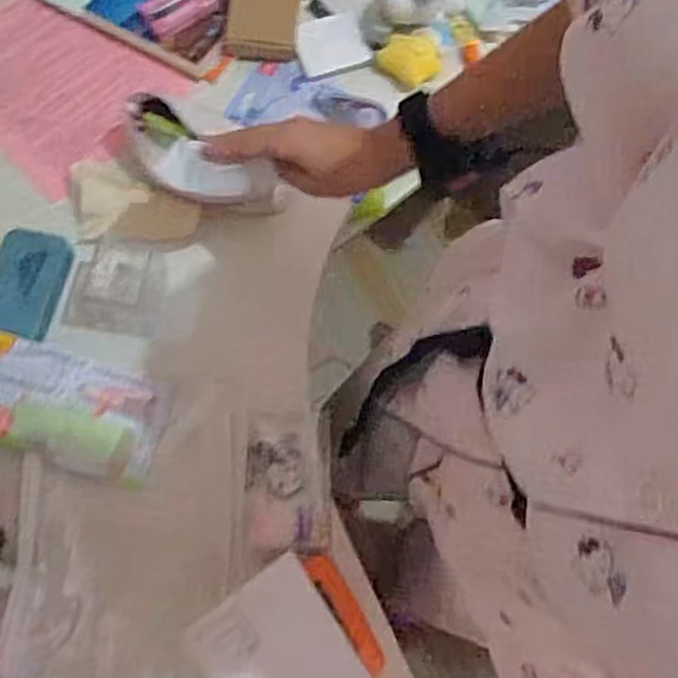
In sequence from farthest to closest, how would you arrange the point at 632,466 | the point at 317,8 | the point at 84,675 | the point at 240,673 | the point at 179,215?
the point at 317,8 > the point at 179,215 > the point at 84,675 > the point at 240,673 > the point at 632,466

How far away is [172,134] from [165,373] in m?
0.25

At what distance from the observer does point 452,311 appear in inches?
20.37

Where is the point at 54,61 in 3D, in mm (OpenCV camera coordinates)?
(-334, -324, 770)

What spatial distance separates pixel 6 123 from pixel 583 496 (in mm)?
720

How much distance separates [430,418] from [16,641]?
392 millimetres

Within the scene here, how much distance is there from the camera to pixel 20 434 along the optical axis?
0.64m

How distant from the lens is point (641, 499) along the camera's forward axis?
0.27 m

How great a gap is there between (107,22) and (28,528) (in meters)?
0.55

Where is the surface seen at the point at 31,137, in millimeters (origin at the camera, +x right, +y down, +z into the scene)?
(-349, -227, 757)

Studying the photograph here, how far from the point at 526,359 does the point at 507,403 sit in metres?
0.03

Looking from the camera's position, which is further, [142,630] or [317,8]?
[317,8]

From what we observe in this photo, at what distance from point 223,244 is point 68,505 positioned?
28.4 cm

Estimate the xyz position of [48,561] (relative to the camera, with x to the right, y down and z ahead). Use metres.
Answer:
(-0.250, 0.186, 0.629)

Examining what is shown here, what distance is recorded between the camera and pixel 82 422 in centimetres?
64.9

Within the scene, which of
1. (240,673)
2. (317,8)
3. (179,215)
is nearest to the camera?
(240,673)

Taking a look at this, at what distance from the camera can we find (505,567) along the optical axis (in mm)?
457

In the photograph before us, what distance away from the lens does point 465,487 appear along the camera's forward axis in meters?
0.47

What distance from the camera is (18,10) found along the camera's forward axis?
0.78 metres

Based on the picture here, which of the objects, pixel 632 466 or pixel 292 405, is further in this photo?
pixel 292 405

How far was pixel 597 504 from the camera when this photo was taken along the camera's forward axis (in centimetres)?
29.9

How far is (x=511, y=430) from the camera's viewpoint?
14.34 inches

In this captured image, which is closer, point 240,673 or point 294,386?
point 240,673
